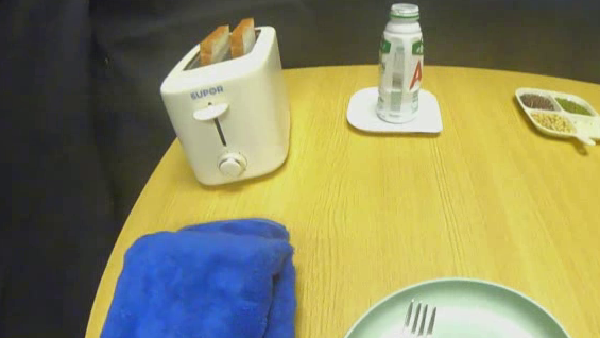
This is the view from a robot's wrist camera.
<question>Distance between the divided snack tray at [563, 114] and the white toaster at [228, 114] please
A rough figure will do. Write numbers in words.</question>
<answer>five hundred twenty-three millimetres</answer>
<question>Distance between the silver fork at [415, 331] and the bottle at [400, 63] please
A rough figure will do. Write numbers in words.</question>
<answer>three hundred seventy millimetres</answer>
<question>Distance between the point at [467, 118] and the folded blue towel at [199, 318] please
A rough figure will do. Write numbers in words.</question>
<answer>four hundred eighty-six millimetres</answer>
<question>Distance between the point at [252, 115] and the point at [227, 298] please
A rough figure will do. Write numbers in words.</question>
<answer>two hundred nineteen millimetres</answer>
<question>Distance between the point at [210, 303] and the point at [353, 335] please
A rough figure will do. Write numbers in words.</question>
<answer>one hundred nine millimetres</answer>
